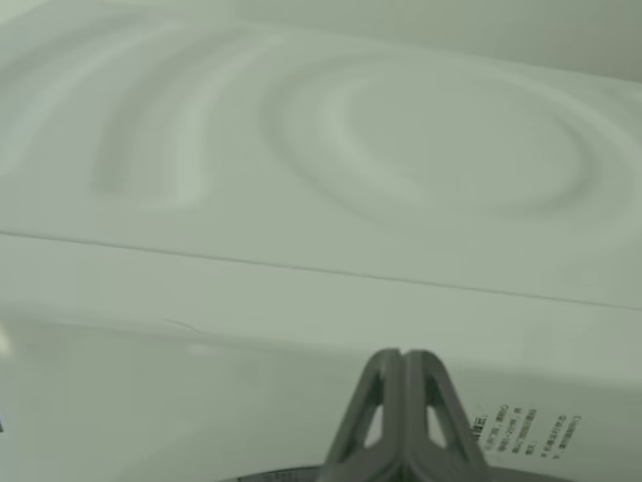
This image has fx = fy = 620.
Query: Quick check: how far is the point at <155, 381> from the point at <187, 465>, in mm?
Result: Around 55 mm.
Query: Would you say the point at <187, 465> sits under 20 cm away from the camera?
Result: Nope.
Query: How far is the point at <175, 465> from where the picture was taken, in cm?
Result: Roughly 29.5 cm from the viewpoint.
